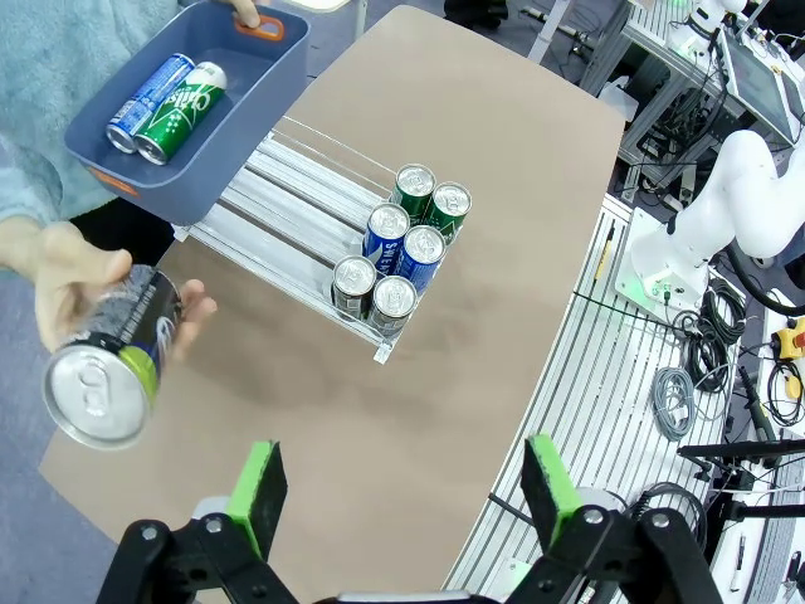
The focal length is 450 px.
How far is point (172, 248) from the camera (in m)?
0.638
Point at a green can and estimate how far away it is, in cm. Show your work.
Position in the image: (450, 201)
Endpoints: (432, 203), (463, 219)
Apparent size = sqrt((463 - 432)^2 + (219 - 203)^2) = 35 px
Real size ≈ 4.6 cm
Distance = focal length * real size / apparent size = 450 * 4.6 / 35 = 59.1 cm
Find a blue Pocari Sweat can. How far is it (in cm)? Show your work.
Position in the image: (423, 246)
Endpoints: (402, 248), (437, 266)
Apparent size = sqrt((437 - 402)^2 + (266 - 248)^2) = 39 px
Real size ≈ 4.8 cm
Distance = focal length * real size / apparent size = 450 * 4.8 / 39 = 55.4 cm
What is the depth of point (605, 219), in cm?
96.3
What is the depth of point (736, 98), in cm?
131.9
